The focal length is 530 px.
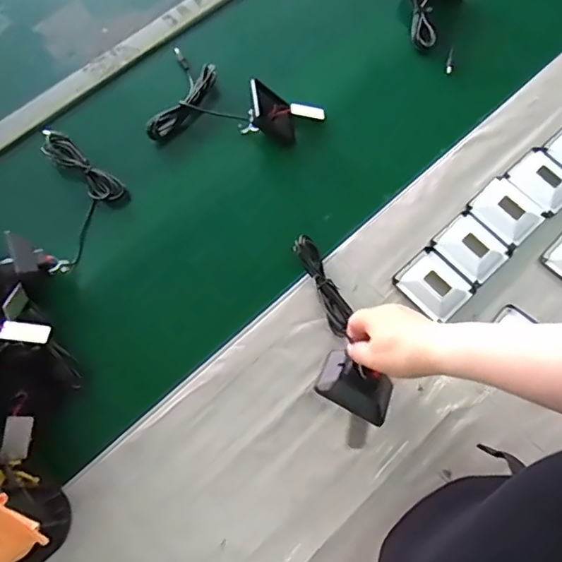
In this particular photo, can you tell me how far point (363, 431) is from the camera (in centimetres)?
56.5

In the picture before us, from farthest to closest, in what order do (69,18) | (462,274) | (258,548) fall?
(69,18), (462,274), (258,548)

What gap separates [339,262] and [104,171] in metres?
0.334

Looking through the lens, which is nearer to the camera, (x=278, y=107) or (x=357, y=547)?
(x=357, y=547)

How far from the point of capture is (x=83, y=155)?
0.714 meters

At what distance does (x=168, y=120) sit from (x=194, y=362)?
327 millimetres

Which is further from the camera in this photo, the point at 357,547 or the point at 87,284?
the point at 87,284

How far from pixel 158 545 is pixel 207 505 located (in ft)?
0.198

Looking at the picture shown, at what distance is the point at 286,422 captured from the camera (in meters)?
0.586

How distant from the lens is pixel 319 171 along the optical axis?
70.9 centimetres

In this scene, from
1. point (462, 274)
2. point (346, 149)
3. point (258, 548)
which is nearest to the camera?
point (258, 548)

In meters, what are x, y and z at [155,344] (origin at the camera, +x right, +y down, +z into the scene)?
(-0.160, 0.081, 0.679)

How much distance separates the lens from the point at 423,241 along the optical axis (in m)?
0.655

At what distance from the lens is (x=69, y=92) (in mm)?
744

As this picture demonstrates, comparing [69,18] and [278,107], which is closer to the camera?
[278,107]

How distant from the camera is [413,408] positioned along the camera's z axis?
0.588 meters

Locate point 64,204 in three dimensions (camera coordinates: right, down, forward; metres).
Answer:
(-0.313, -0.111, 0.769)

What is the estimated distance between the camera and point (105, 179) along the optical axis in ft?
2.241

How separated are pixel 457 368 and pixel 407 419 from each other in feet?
0.623

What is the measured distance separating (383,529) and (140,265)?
424 mm

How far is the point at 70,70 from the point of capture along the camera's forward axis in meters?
0.752

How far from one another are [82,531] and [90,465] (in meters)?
0.064

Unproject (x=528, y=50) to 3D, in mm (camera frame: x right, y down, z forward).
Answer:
(408, -380, 877)
